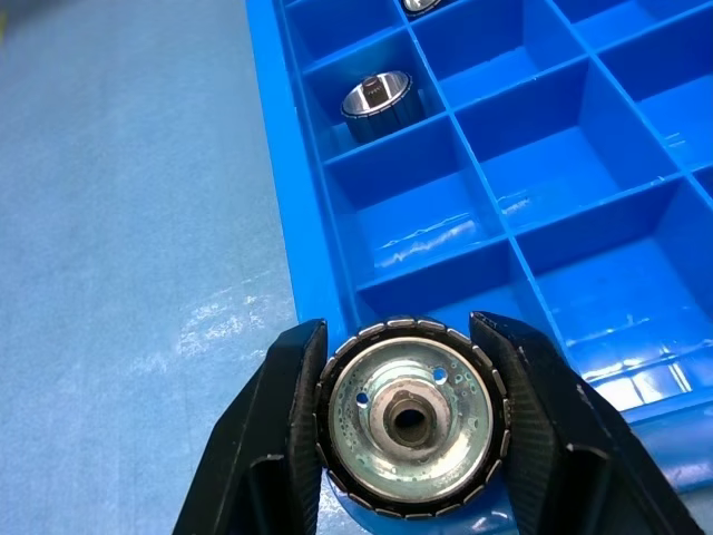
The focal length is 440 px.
<question>Quick check: how far is the metal roller near <411, 417> from point <74, 509> (inches)? Roughly is fine. Digits only.</question>
<answer>7</answer>
<question>How far away does the metal roller near <411, 417> sit from the point where this was shot (inches)? Roughly is fine. Digits only.</question>
<answer>3</answer>
<question>Distance, point <30, 382> to point <599, 278> (inches)? Roughly is fine. Digits only.</question>
<answer>11</answer>
<question>What distance separates point <74, 509> from the camera (inches)? Roughly is fine. Digits only.</question>
<answer>7</answer>
<question>Estimate the camera's range to point <89, 242>. Report lengths in inches. Roughly is fine. Digits only.</question>
<answer>10</answer>
<question>I'd like the distance from the camera to point <113, 191>. Report lengths in inches. Roughly is fine. Digits only.</question>
<answer>11</answer>
<question>How far off is point <30, 382> from whoever took this picture (inches)? Roughly is fine. Digits only.</question>
<answer>9</answer>
